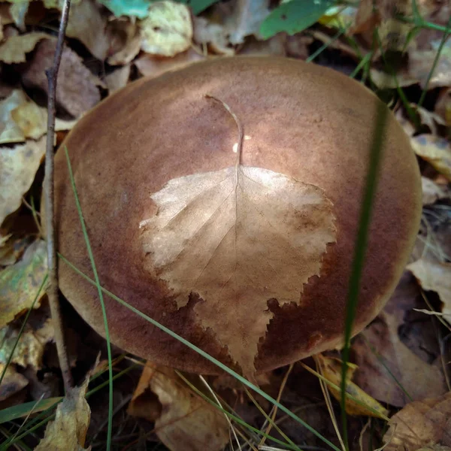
Input: How much distance separates the camera from the green grass blade seen at (100, 298)?
Output: Around 159 mm.
Input: Check: the mushroom seen at (232, 213) nearer than 200 mm to camera?
Output: Yep.
Input: Checking: how far is the green grass blade seen at (100, 298) from the fallen leaf seen at (235, 247)?
Output: Around 42 mm.
Input: From the camera, how far is the fallen leaf seen at (235, 247)?
Output: Around 144 mm.
Input: From this vantage point, how far off is point (118, 145)?
Output: Around 168 mm.
